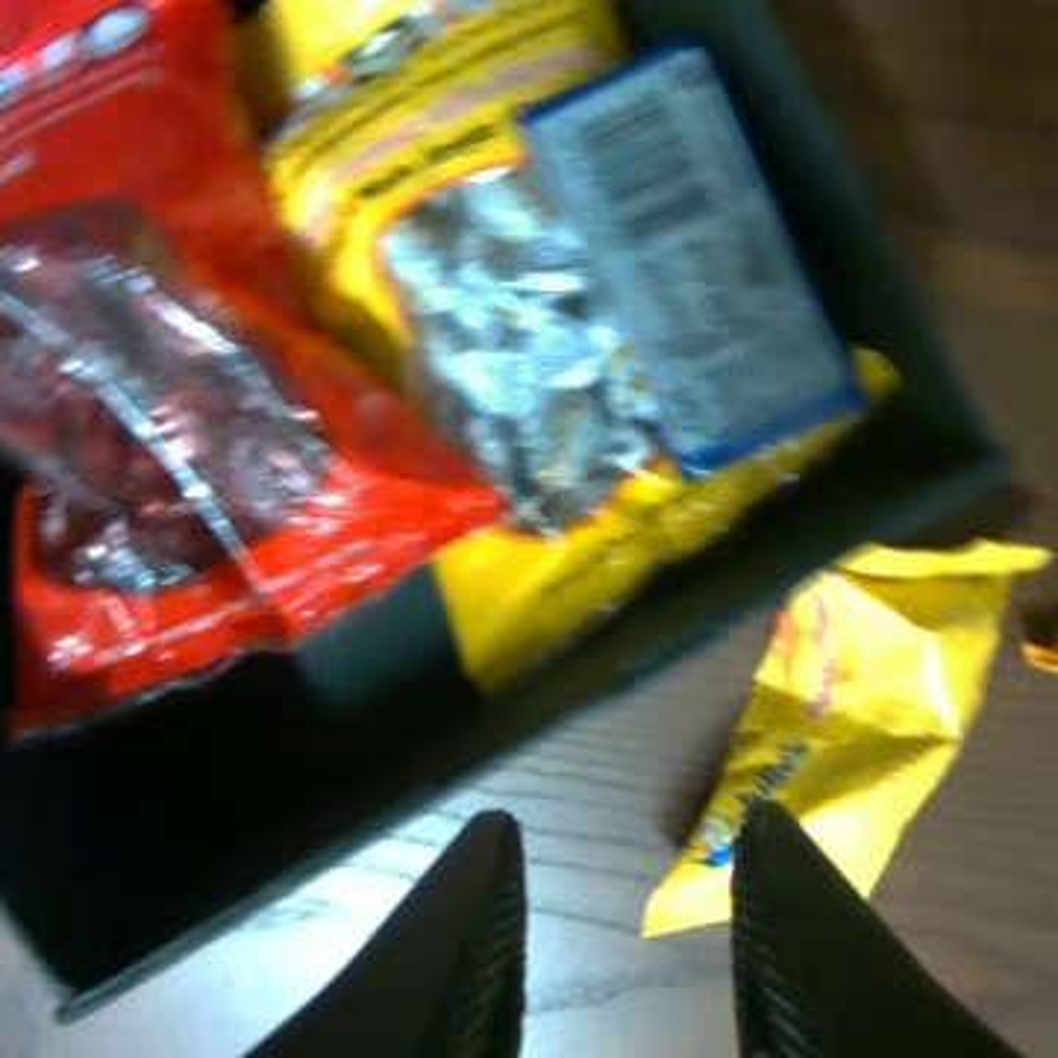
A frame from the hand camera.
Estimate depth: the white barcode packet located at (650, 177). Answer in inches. 6.8 in
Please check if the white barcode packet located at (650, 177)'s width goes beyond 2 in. no
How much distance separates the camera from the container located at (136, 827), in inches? 8.3 in
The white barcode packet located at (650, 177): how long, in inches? 2.9 in
